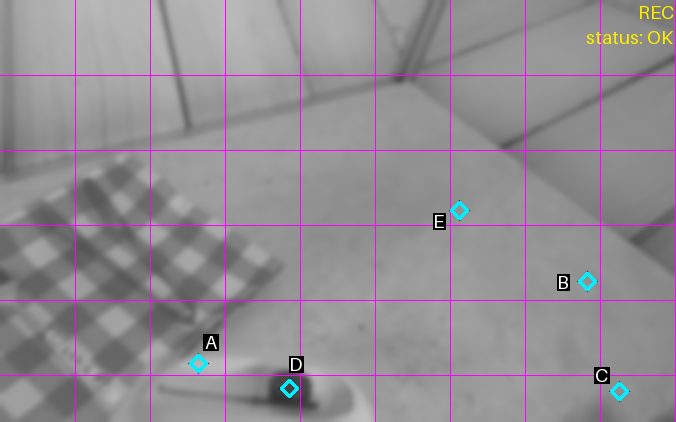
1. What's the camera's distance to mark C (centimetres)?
54.1 cm, roughly.
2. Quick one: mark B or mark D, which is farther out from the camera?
That's mark B.
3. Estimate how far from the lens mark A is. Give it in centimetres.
About 7.5 cm from the camera.
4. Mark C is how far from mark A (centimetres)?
The distance is about 56.4 cm.
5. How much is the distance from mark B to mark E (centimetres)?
I'd say 15.8 cm.
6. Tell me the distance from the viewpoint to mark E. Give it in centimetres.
Looks like 67.2 cm.
